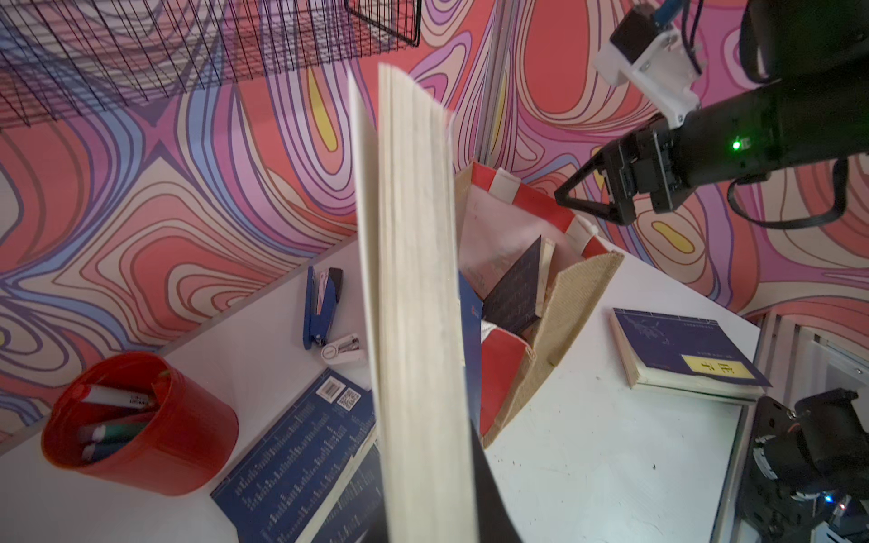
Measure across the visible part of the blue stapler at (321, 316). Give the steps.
Physical size ≈ 13.8 cm
Edge pixels: (319, 346), (325, 271)
Size in the image = √((325 - 319)² + (346 - 271)²) = 75 px
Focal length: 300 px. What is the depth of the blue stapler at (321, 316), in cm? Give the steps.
Distance from the camera = focal length × physical size / size in the image = 300 × 13.8 / 75 = 55.2 cm
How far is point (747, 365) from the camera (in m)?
0.474
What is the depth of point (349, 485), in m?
0.370
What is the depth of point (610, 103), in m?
0.626
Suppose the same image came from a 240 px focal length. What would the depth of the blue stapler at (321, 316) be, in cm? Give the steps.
Distance from the camera = focal length × physical size / size in the image = 240 × 13.8 / 75 = 44.2 cm
